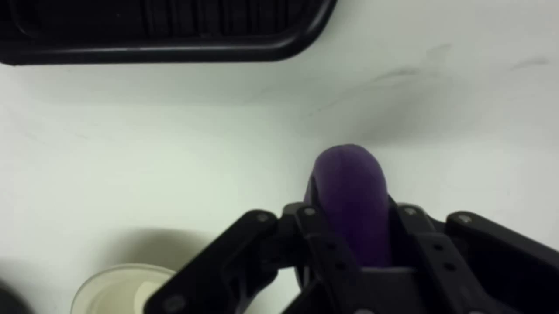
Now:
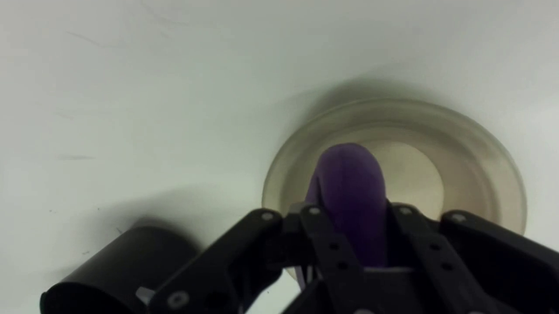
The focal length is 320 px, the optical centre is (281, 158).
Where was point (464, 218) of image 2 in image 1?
on the gripper
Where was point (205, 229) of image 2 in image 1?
[32, 297]
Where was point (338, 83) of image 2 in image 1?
[156, 227]
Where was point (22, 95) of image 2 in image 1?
out of view
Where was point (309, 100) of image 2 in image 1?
[133, 231]
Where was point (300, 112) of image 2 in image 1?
[124, 237]
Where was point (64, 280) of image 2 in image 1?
out of view
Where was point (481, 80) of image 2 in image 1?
hidden
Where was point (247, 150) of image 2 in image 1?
[77, 249]
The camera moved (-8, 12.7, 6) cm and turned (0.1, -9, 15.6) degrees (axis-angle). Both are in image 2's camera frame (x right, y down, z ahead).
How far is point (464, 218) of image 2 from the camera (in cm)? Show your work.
In image 1: it moves with the camera, so can't triangulate
Depth ≈ 12.0 cm
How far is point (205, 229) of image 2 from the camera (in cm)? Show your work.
In image 1: (32, 297)
Lens distortion: small
With the camera's turn undone = (32, 297) rotated by (-0.1, 9, -15.6) degrees = (144, 335)
Parallax in y = 335 - 229 = 106 px
Pixels from centre = 335 - 158 = 177 px
Depth = (focal length * move down - pixels from centre * move ahead) / parallax = (320 * 12.7 - 177 * 6) / 106 = (4064 - 1062) / 106 = 3002 / 106 = 28.3 cm
